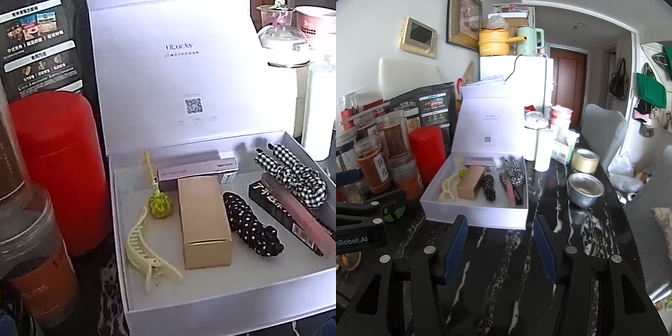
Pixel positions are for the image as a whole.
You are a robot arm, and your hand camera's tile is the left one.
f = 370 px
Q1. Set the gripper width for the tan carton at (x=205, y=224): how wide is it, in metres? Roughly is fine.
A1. 0.04m

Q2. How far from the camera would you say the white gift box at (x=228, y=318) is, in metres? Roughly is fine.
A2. 0.28m

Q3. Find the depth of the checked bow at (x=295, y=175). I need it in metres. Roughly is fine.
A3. 0.38m

